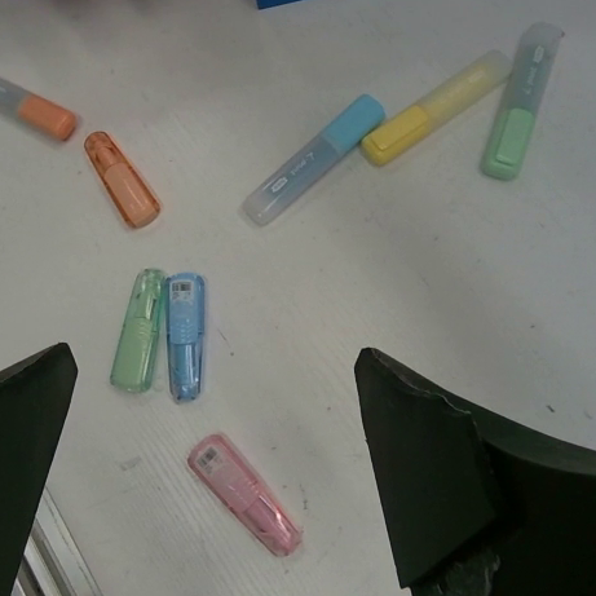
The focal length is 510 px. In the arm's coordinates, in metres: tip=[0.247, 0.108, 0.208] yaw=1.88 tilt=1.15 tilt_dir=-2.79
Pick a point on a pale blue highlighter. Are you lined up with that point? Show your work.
Pale blue highlighter: at (185, 335)
Going straight down, the gripper lands at: (257, 402)
Offset right in the picture: about -0.046 m
Offset up in the picture: about 0.043 m
Picture right, in the arm's axes = (cos(yaw), sin(yaw)) = (cos(1.88), sin(1.88)) = (-0.304, 0.953)
Picture up, in the arm's axes = (-sin(yaw), cos(yaw)) = (-0.953, -0.304)
Move = offset right * picture right + offset up * picture up = -0.046 * (-0.304, 0.953) + 0.043 * (-0.953, -0.304) = (-0.027, -0.057) m
Goal = tip + move = (0.247, 0.108) + (-0.027, -0.057) = (0.220, 0.051) m
Length of the move = sqrt((-0.027)^2 + (-0.057)^2) = 0.063 m
Lined up (within 0.02 m)? 0.063 >= 0.02, so no
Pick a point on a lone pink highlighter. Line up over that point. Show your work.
Lone pink highlighter: at (244, 493)
Going straight down, the gripper lands at: (257, 402)
Offset right in the picture: about -0.007 m
Offset up in the picture: about -0.055 m
Picture right, in the arm's axes = (cos(yaw), sin(yaw)) = (cos(1.88), sin(1.88)) = (-0.304, 0.953)
Picture up, in the arm's axes = (-sin(yaw), cos(yaw)) = (-0.953, -0.304)
Move = offset right * picture right + offset up * picture up = -0.007 * (-0.304, 0.953) + (-0.055) * (-0.953, -0.304) = (0.055, 0.010) m
Goal = tip + move = (0.247, 0.108) + (0.055, 0.010) = (0.302, 0.118) m
Length of the move = sqrt(0.055^2 + 0.010^2) = 0.056 m
Lined up before moving (within 0.02 m)? 0.056 >= 0.02, so no
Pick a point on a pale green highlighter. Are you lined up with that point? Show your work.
Pale green highlighter: at (136, 329)
Going straight down, the gripper lands at: (257, 402)
Offset right in the picture: about -0.080 m
Offset up in the picture: about 0.049 m
Picture right, in the arm's axes = (cos(yaw), sin(yaw)) = (cos(1.88), sin(1.88)) = (-0.304, 0.953)
Picture up, in the arm's axes = (-sin(yaw), cos(yaw)) = (-0.953, -0.304)
Move = offset right * picture right + offset up * picture up = -0.080 * (-0.304, 0.953) + 0.049 * (-0.953, -0.304) = (-0.022, -0.091) m
Goal = tip + move = (0.247, 0.108) + (-0.022, -0.091) = (0.225, 0.017) m
Length of the move = sqrt((-0.022)^2 + (-0.091)^2) = 0.094 m
Lined up (within 0.02 m)? 0.094 >= 0.02, so no
